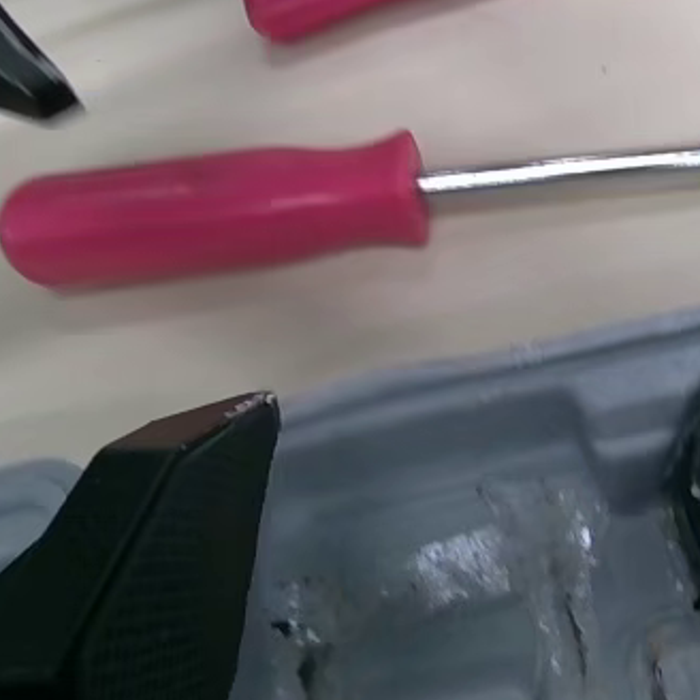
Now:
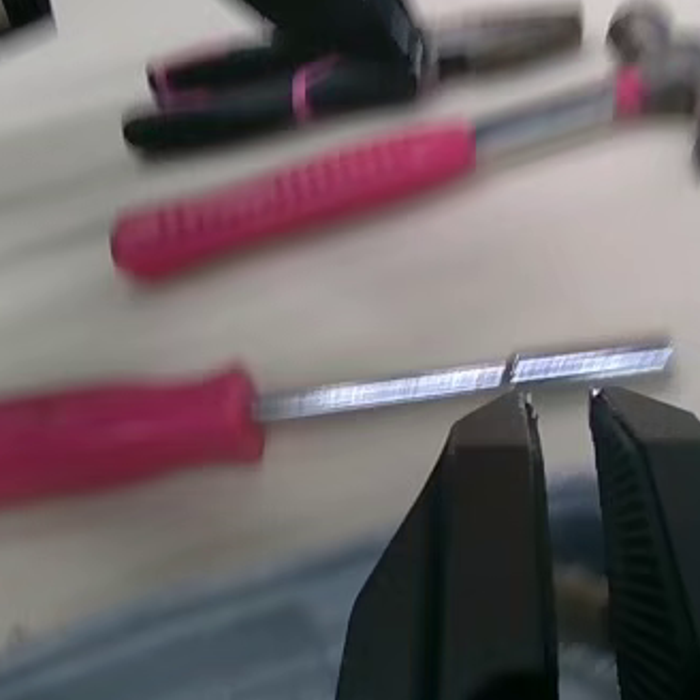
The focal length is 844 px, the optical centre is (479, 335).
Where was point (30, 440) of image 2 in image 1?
[187, 210]
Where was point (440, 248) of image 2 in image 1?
[613, 8]
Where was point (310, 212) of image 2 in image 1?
out of view
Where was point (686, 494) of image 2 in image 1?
on the gripper
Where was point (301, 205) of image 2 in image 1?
out of view
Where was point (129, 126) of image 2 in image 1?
out of view
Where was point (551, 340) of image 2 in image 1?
out of view
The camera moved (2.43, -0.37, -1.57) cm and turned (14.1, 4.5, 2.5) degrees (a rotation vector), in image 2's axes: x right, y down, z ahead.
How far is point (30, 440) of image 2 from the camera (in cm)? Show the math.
In image 1: (187, 210)
Lens distortion: small
Without the rotation = (187, 210) rotated by (-14.1, -4.5, -2.5) degrees = (111, 433)
Shift in x = 111 - 30 = 81 px
Pixels from centre = 111 - 479 = -368 px
Depth = (focal length · move right - pixels from centre · move ahead) / shift = (844 · 2.43 - (-368) · (-1.57)) / 81 = (2050.92 - 577.76) / 81 = 1473.16 / 81 = 18.2 cm
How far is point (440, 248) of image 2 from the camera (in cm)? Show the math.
In image 1: (613, 8)
Lens distortion: small
Without the rotation = (613, 8) rotated by (-14.1, -4.5, -2.5) degrees = (530, 228)
Shift in x = 530 - 440 = 90 px
Pixels from centre = 530 - 479 = 51 px
Depth = (focal length · move right - pixels from centre · move ahead) / shift = (844 · 2.43 - 51 · (-1.57)) / 90 = (2050.92 - (-80.07)) / 90 = 2130.99 / 90 = 23.7 cm
